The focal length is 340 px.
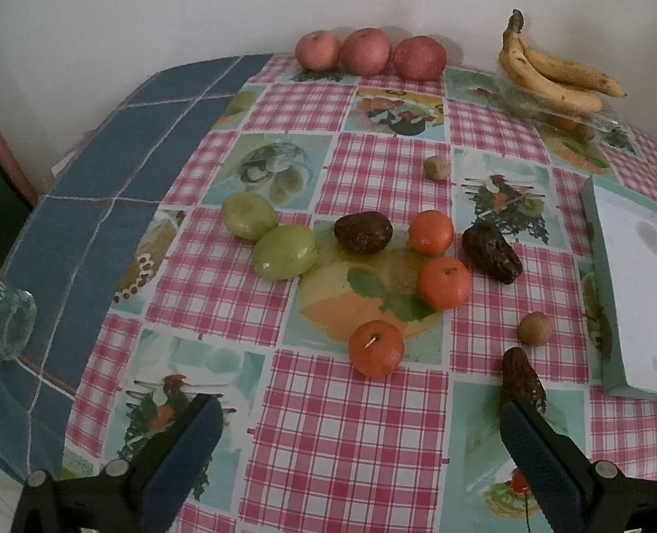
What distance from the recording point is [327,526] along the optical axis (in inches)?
6.30

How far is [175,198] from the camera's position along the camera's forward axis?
0.331 m

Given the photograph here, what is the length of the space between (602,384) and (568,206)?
0.196 meters

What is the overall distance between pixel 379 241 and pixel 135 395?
0.745 ft

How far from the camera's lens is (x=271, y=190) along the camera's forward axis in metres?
0.321

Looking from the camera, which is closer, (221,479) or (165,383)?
(221,479)

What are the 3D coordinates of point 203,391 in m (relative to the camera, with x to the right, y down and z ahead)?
(-0.092, 0.088, 0.218)

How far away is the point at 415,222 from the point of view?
256mm

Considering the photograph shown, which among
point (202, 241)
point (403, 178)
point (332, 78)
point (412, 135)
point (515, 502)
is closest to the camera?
point (515, 502)

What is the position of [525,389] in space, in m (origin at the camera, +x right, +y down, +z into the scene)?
(0.124, 0.077, 0.175)

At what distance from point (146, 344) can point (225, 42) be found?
0.576m

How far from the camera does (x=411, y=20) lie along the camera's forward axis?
1.420ft

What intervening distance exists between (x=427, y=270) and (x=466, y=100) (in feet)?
1.063

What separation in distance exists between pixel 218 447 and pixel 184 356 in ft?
0.249

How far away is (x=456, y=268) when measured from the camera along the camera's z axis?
22.1 cm

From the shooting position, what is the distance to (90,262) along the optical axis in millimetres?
295

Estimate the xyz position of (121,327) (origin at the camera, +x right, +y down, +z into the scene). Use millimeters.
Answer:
(-185, 49, 252)

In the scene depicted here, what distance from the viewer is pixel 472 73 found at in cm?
45.6

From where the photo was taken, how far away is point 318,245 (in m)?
0.258

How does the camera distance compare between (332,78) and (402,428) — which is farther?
(332,78)

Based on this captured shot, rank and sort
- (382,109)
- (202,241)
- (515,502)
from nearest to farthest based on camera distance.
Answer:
(515,502), (202,241), (382,109)

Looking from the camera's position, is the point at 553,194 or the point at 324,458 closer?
the point at 324,458

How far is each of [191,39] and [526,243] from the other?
0.686m
